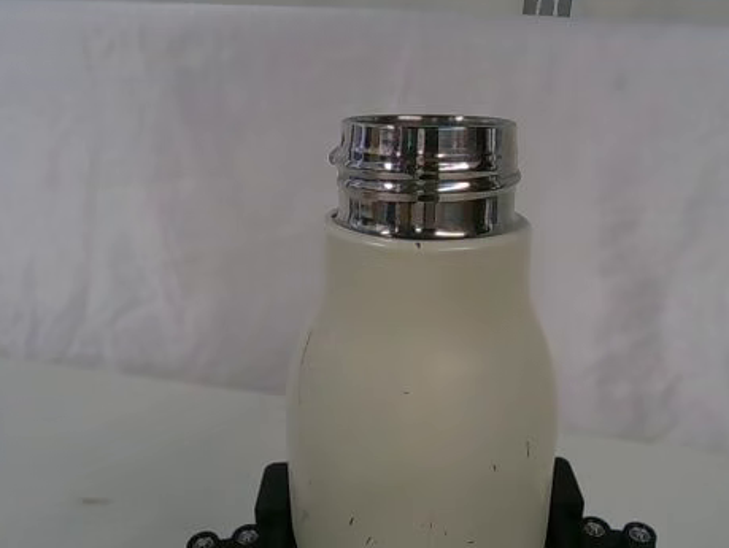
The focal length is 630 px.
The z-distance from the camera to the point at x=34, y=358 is 63 cm.
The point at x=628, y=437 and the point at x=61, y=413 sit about 45 cm from each other.
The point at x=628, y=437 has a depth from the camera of 52 cm.
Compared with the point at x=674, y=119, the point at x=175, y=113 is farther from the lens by 9 cm.
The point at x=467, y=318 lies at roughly 13 cm from the camera.
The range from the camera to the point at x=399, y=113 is 50 cm.
